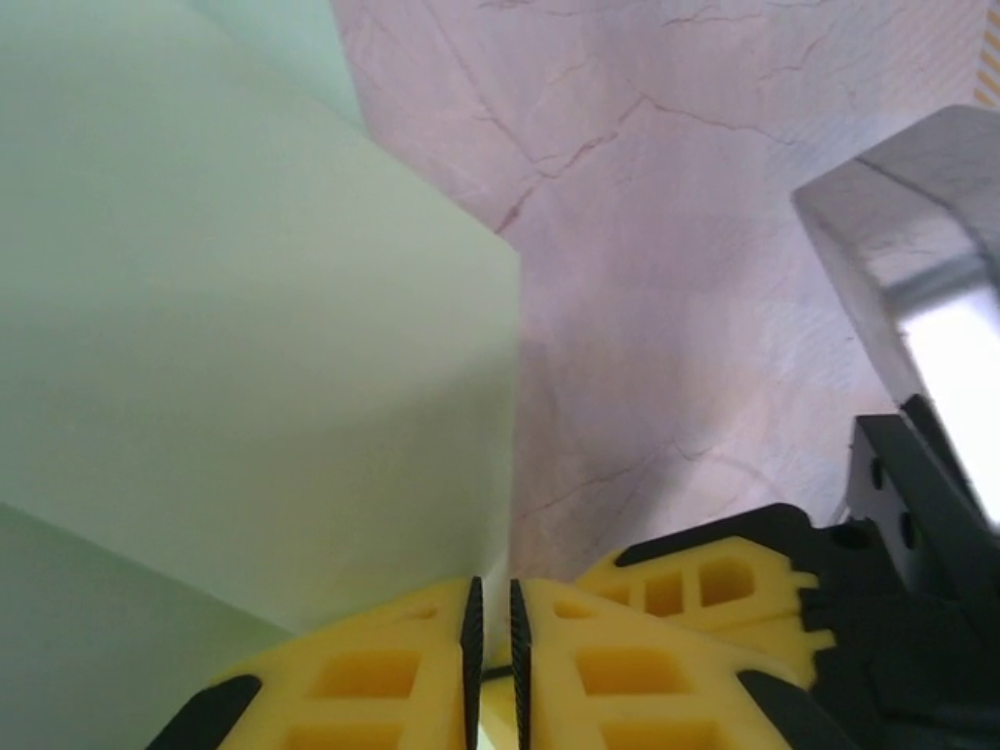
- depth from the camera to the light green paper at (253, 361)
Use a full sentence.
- The photo places the light green paper at (253, 361) at a depth of 73 millimeters.
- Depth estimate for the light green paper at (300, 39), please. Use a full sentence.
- The range from the camera to the light green paper at (300, 39) is 71 millimeters.
